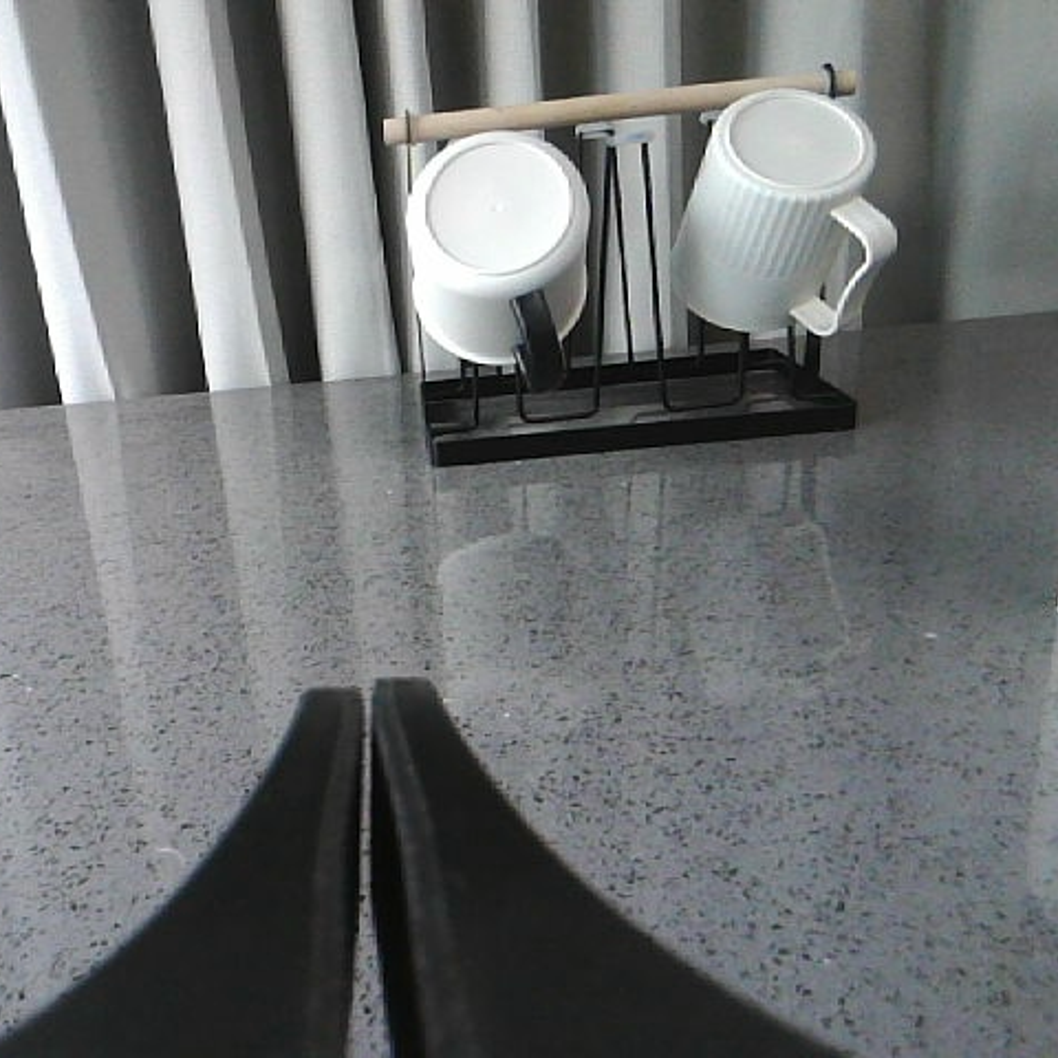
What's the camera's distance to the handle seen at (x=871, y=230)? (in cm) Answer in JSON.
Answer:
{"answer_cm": 49.5}
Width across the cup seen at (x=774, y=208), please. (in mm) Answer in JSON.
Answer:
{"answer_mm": 96}
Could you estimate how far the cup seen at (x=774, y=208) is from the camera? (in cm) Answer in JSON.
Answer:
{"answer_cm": 50.4}
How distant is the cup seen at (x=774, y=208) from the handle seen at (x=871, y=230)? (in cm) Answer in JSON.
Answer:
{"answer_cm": 4.3}
